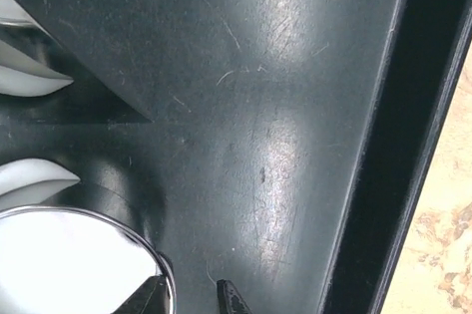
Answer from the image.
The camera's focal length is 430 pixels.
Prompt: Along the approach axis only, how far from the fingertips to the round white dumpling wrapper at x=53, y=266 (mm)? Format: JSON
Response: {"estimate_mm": 14}

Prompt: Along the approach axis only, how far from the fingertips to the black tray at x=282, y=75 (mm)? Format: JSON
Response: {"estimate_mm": 69}

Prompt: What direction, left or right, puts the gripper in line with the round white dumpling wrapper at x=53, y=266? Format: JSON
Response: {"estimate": "left"}

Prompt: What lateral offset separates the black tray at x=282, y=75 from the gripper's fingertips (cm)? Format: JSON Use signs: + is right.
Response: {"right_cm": 3.4}

